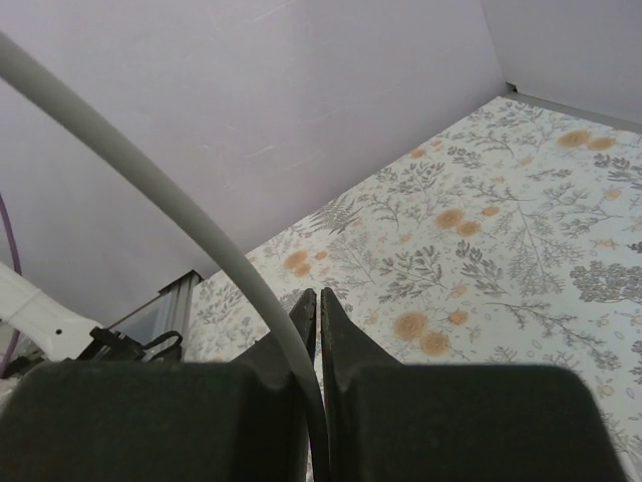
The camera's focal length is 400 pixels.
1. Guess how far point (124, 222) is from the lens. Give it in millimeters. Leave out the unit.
764
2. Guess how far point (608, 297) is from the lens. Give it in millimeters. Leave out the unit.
356
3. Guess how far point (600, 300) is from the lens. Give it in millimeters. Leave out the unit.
358
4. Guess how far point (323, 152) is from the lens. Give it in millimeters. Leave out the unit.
770
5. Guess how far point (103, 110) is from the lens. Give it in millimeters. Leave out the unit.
662
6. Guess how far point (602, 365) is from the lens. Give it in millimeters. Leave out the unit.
319
